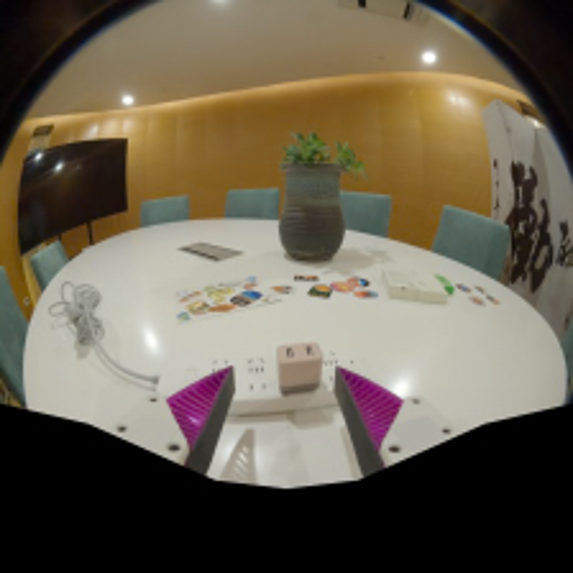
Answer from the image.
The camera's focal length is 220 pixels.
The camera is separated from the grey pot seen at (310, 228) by 579 millimeters.
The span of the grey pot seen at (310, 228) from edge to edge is 156 millimeters.
